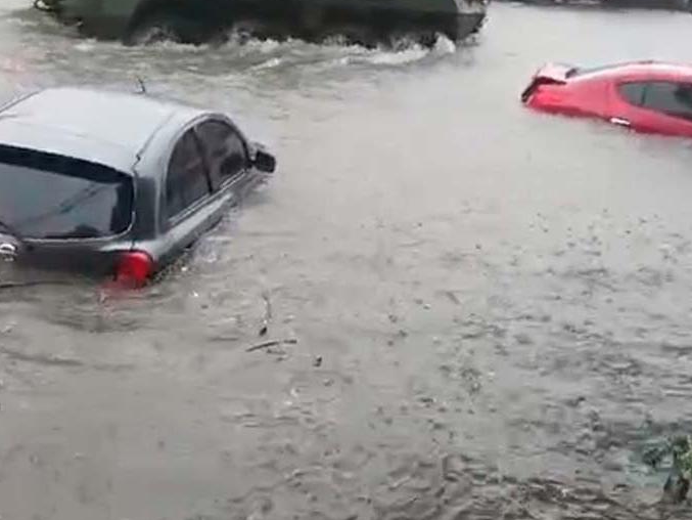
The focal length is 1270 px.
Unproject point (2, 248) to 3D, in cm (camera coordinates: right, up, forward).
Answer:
(-186, 6, 682)

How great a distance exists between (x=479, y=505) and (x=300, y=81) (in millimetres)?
9459

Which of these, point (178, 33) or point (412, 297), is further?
point (178, 33)

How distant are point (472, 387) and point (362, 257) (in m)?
2.05

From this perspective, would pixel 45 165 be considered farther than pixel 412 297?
No

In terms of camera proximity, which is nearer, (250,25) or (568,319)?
(568,319)

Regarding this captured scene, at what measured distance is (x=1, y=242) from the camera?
681 centimetres

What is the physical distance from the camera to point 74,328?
6.89 meters

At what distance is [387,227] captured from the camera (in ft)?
32.0

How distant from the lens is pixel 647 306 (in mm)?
8798

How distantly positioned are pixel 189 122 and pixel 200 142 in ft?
0.83

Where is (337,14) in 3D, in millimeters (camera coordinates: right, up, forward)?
(-110, 3259, 16806)

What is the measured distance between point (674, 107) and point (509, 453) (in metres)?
7.69

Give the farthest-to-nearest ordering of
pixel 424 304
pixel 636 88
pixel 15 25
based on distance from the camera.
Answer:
pixel 15 25, pixel 636 88, pixel 424 304

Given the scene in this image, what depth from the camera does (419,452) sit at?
6328mm

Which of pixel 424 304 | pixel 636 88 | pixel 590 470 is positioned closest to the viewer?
pixel 590 470

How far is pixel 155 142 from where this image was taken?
7317 millimetres

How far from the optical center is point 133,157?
277 inches

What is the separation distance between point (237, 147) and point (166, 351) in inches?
95.1

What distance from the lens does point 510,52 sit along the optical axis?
20.0 m

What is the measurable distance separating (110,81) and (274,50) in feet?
11.1

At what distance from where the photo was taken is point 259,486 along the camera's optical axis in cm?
583

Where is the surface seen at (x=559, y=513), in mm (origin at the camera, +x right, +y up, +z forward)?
(997, -1182, 5982)
